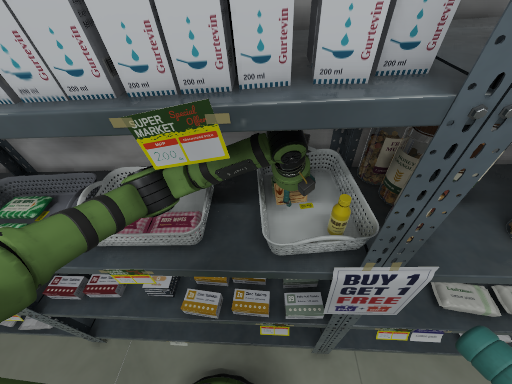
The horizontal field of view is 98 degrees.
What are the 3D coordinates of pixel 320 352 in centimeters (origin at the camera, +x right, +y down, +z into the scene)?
(32.4, 80.7, 111.2)

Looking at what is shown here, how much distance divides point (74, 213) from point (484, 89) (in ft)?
1.605

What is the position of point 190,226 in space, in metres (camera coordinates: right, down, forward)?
(-0.177, 0.093, 0.598)

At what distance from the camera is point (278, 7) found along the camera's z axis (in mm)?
216

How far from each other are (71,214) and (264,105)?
0.287 metres

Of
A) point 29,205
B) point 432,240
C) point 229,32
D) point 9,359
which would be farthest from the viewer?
point 9,359

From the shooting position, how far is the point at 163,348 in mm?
1191

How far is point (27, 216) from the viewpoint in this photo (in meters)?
0.673

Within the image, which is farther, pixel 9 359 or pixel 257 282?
pixel 9 359

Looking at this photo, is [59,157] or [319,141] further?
[59,157]

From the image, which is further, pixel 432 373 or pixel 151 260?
pixel 432 373

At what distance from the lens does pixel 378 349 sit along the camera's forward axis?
103.0 centimetres

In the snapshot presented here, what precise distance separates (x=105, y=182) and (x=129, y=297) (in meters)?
0.515

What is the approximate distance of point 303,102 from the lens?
0.774ft

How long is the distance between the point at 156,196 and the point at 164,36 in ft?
0.834

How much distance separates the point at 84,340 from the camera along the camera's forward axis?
1242 millimetres

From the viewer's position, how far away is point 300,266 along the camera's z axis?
52.6 cm

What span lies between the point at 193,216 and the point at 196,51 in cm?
45.7

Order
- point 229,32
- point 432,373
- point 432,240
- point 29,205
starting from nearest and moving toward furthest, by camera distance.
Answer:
point 229,32
point 432,240
point 29,205
point 432,373

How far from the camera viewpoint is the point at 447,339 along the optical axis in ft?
3.412

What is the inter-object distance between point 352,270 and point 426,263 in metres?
0.184

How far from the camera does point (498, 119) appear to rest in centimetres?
23.7

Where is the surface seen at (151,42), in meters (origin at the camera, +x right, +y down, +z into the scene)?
(-0.110, -0.157, 0.233)
